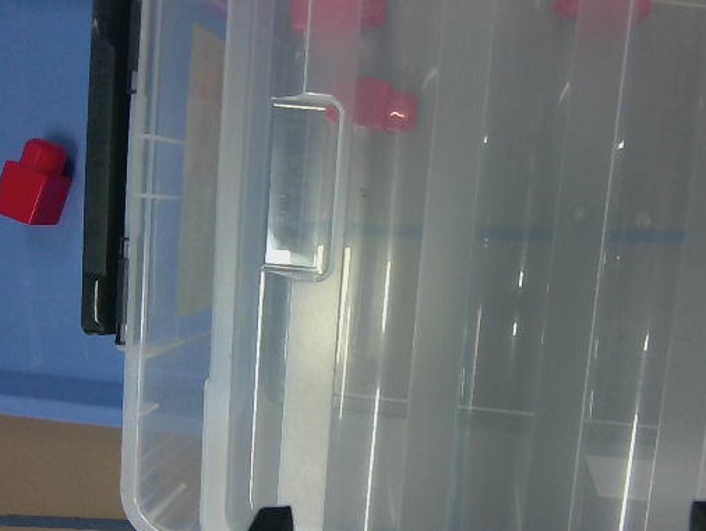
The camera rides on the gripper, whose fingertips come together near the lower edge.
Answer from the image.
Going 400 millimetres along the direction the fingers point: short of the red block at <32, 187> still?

nope

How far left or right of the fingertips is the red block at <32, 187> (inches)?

Roughly 11.6 inches to the left.

